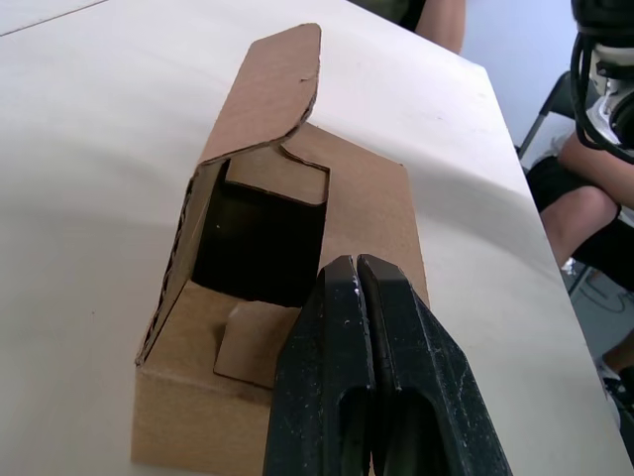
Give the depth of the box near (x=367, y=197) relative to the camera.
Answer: 13.9 centimeters
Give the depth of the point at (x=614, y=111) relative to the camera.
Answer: 26.9 centimeters
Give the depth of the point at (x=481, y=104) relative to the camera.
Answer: 53.5 centimeters
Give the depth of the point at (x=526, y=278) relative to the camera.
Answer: 27.4 centimeters
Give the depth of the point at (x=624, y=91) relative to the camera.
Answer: 26.0 centimeters
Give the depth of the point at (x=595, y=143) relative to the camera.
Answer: 29.0 centimeters
